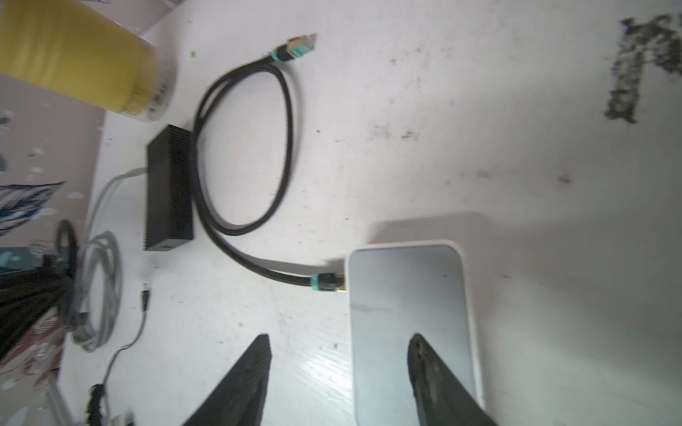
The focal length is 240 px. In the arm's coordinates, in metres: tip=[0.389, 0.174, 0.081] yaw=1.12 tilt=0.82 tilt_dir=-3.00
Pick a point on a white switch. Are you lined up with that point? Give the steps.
White switch: pixel (406, 313)
Where the gripper would land if lowered vertically: (382, 319)
Gap right in the image: about 0.013 m
Gap up in the image: about 0.004 m
Image right, in the arm's axes = (cos(yaw), sin(yaw)) = (cos(1.12), sin(1.12)) = (0.436, 0.900)
Image up, in the arm's axes = (-sin(yaw), cos(yaw)) = (-0.900, 0.436)
Move = gap right * image right + gap up * image up = 0.013 * (0.436, 0.900) + 0.004 * (-0.900, 0.436) = (0.002, 0.013) m
Target = tip + move = (0.389, 0.174) + (0.002, 0.013) = (0.391, 0.187) m
Distance to move = sqrt(0.002^2 + 0.013^2) = 0.013 m
Lined up (within 0.02 m)? 0.013 < 0.02, so yes
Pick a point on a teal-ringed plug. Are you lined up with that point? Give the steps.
Teal-ringed plug: pixel (325, 283)
Where the gripper would land if lowered vertically: (382, 319)
Gap right in the image: about -0.045 m
Gap up in the image: about 0.016 m
Image right, in the arm's axes = (cos(yaw), sin(yaw)) = (cos(1.12), sin(1.12)) = (0.436, 0.900)
Image up, in the arm's axes = (-sin(yaw), cos(yaw)) = (-0.900, 0.436)
Move = gap right * image right + gap up * image up = -0.045 * (0.436, 0.900) + 0.016 * (-0.900, 0.436) = (-0.034, -0.034) m
Target = tip + move = (0.389, 0.174) + (-0.034, -0.034) = (0.355, 0.140) m
Distance to move = sqrt((-0.034)^2 + (-0.034)^2) = 0.048 m
Lined up (within 0.02 m)? 0.048 >= 0.02, so no
